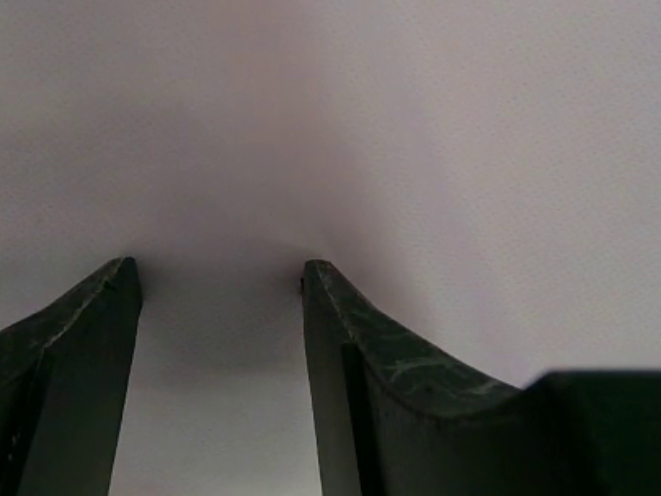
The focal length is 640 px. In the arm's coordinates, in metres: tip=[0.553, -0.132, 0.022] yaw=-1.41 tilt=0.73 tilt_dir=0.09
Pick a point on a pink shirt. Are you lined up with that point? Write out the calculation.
Pink shirt: pixel (417, 49)
Going straight down, the gripper lands at: (217, 272)
Offset right in the image ≈ 0.045 m
Offset up in the image ≈ 0.051 m
Image right, in the arm's axes = (cos(yaw), sin(yaw)) = (cos(-1.41), sin(-1.41)) = (0.160, -0.987)
Image up, in the arm's axes = (-sin(yaw), cos(yaw)) = (0.987, 0.160)
Move = offset right × image right + offset up × image up = 0.045 × (0.160, -0.987) + 0.051 × (0.987, 0.160) = (0.058, -0.036) m
New position = tip + move = (0.553, -0.132) + (0.058, -0.036) = (0.611, -0.168) m
Length of the move = √(0.058² + (-0.036)²) = 0.068 m
Lined up (within 0.02 m)? 0.068 ≥ 0.02, so no
